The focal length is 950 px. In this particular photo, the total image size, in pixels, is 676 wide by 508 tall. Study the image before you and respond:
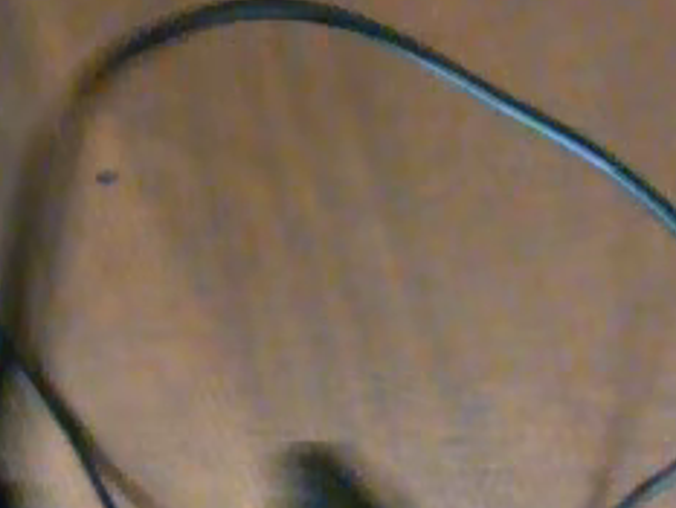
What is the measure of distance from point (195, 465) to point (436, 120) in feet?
0.367

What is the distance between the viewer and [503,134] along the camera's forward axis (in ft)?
0.825

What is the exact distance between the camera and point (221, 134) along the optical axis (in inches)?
9.61

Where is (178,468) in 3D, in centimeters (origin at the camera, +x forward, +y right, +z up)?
(25.9, -4.4, -5.8)

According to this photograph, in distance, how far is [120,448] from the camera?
0.842 feet

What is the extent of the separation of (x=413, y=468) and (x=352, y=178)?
0.079 meters

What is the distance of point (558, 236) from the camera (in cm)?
25.8

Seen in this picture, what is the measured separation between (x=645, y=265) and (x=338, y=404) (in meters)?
0.086

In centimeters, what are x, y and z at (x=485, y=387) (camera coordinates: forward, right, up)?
(26.3, 3.7, -3.4)

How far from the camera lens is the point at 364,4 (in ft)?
0.793

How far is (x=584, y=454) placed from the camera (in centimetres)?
26.8

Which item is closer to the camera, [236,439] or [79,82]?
[79,82]

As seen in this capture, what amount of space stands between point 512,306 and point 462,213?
0.090 ft

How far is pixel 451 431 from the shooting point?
0.264 metres

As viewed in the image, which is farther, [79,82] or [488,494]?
[488,494]

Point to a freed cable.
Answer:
(375, 36)

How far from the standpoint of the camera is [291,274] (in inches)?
9.94
